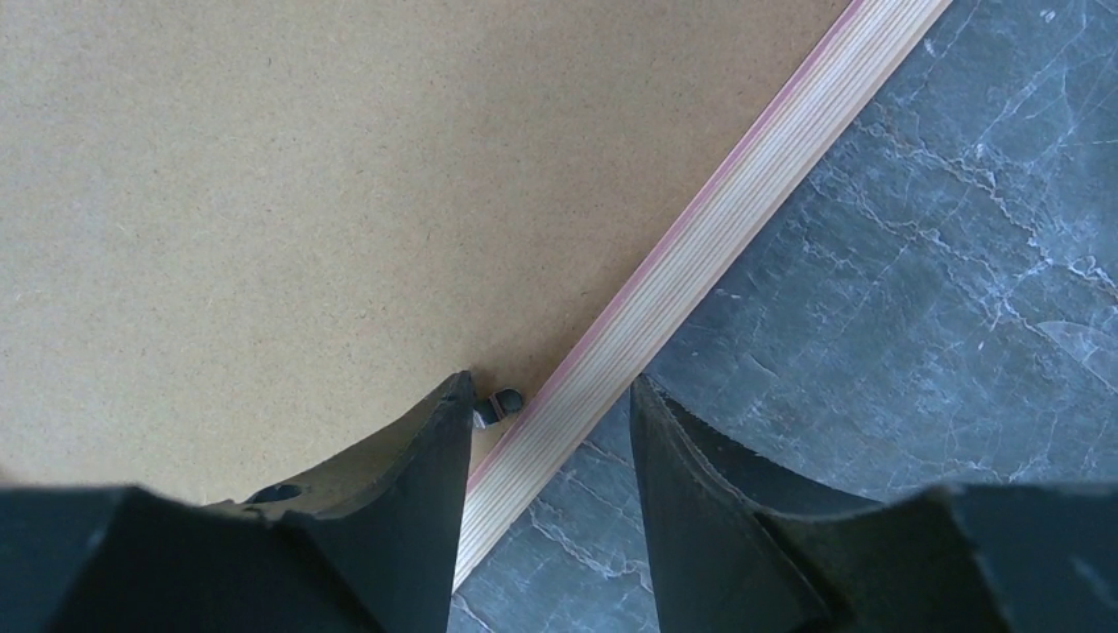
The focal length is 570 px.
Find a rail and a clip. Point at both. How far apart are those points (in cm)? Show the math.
Rail: pixel (740, 210), depth ≈ 14.7 cm
Clip: pixel (501, 404), depth ≈ 16.0 cm
Difference in the image plane ≈ 8.2 cm
Depth difference = 16.0 − 14.7 = 1.3 cm
Straight-line distance = √(difference in the image plane² + depth difference²) = √(8.2² + 1.3²) = 8.3 cm
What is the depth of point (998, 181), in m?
0.150
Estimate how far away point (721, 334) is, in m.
0.161
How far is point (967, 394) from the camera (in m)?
0.165
